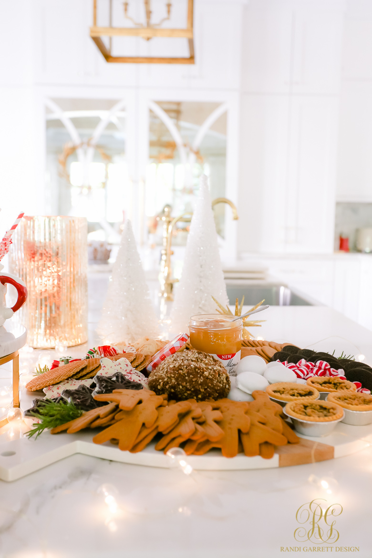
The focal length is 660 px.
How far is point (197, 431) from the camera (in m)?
0.77
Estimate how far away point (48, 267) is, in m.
1.17
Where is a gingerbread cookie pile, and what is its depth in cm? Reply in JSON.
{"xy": [186, 424], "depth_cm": 77.9}
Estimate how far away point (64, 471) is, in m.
0.76
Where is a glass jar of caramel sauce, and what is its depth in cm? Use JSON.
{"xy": [217, 338], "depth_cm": 96.6}
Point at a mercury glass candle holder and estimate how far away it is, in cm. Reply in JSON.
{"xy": [52, 279], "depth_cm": 117.8}
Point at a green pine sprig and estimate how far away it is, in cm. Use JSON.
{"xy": [53, 416], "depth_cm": 83.1}
